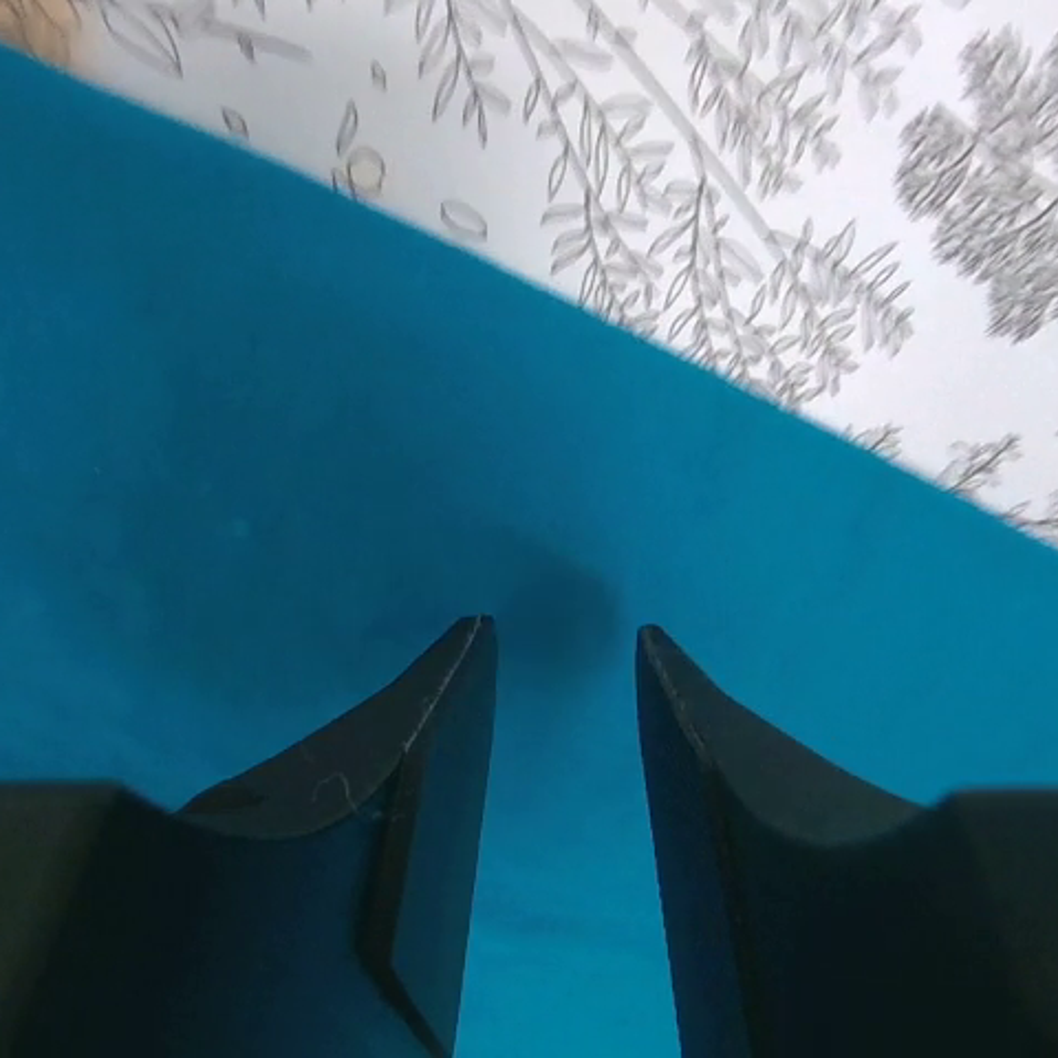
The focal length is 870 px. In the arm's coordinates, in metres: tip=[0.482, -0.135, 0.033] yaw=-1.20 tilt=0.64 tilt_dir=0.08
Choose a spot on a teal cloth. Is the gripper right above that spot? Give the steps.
Teal cloth: at (219, 430)
Spot straight below the gripper: (546, 617)
Offset right in the picture ~ -0.055 m
Offset up in the picture ~ 0.036 m
Picture right, in the arm's axes = (cos(yaw), sin(yaw)) = (cos(-1.20), sin(-1.20)) = (0.362, -0.932)
Picture up, in the arm's axes = (-sin(yaw), cos(yaw)) = (0.932, 0.362)
Move = offset right * picture right + offset up * picture up = -0.055 * (0.362, -0.932) + 0.036 * (0.932, 0.362) = (0.014, 0.064) m
New position = tip + move = (0.482, -0.135) + (0.014, 0.064) = (0.496, -0.071) m
Distance to move = sqrt(0.014**2 + 0.064**2) = 0.066 m
Lined up (within 0.02 m)? 0.066 >= 0.02, so no
